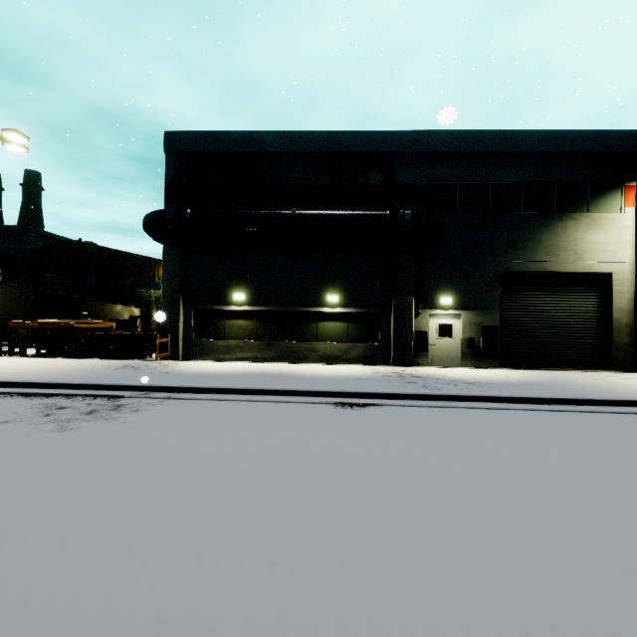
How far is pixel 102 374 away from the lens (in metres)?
10.4

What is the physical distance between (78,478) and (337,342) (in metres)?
11.7

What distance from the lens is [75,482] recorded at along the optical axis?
4.09 metres

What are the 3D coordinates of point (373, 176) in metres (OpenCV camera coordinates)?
(2.62, -6.74, 15.13)

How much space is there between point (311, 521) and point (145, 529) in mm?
1672

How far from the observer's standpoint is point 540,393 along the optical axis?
29.3ft

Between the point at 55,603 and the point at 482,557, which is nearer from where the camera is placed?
the point at 55,603

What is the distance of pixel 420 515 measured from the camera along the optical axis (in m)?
3.54

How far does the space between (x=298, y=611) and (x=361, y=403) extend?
6065mm

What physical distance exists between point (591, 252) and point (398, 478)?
16307mm

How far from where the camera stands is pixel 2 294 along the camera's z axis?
19141 millimetres

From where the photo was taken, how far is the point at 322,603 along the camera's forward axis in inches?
94.8

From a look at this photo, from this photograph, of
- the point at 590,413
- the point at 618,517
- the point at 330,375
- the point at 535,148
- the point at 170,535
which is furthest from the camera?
the point at 535,148

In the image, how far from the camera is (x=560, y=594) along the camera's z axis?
2531 millimetres

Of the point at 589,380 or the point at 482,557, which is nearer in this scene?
the point at 482,557

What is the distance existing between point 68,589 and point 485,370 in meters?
14.0

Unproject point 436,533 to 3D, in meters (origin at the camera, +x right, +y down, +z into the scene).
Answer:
(1.20, 2.19, 3.23)

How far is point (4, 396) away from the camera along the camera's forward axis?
8398mm

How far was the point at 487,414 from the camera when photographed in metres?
7.66

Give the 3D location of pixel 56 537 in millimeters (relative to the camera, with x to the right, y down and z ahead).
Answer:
(-2517, 2106, 3057)

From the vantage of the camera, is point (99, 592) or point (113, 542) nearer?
point (99, 592)

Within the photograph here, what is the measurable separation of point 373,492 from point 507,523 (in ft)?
4.77

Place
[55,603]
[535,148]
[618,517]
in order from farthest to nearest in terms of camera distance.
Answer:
[535,148], [618,517], [55,603]
